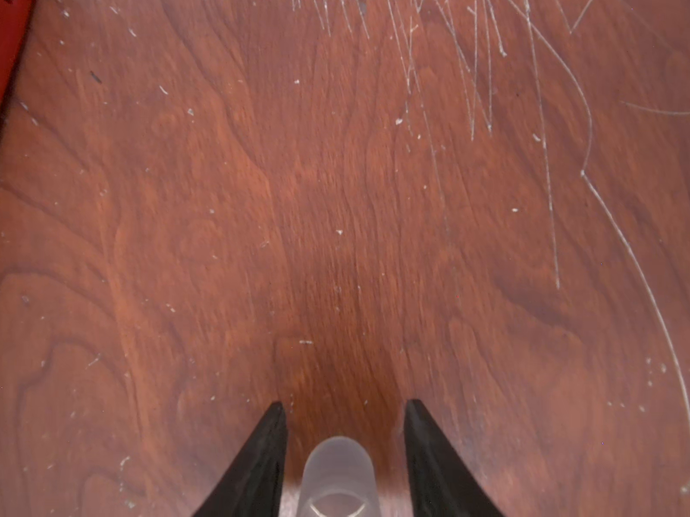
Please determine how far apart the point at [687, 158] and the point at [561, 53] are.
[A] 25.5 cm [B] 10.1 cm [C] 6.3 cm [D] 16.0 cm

C

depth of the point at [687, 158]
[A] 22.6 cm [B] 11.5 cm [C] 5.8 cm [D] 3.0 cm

B

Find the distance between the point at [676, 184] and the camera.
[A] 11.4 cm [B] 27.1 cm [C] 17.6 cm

A

